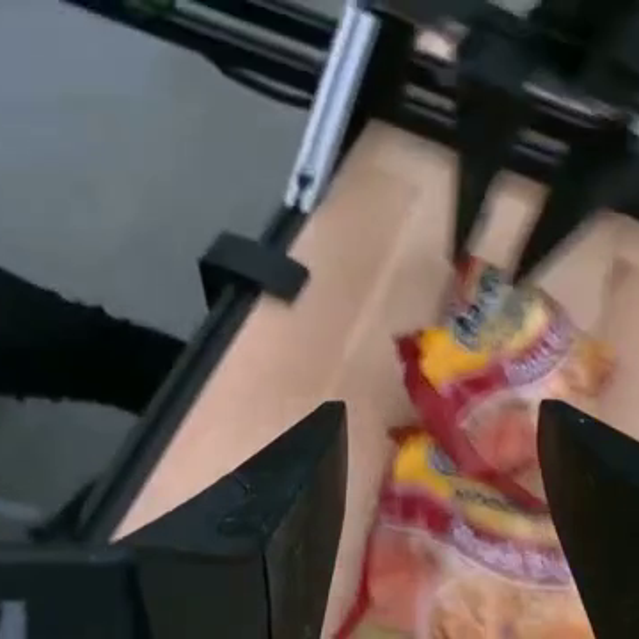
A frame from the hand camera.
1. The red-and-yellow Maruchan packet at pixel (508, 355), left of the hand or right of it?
right
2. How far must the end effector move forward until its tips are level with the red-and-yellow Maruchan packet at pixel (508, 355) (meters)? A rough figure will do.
0.16
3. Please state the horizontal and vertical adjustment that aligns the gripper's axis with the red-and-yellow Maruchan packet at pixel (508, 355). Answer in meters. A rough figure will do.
0.04 to the right; 0.06 down
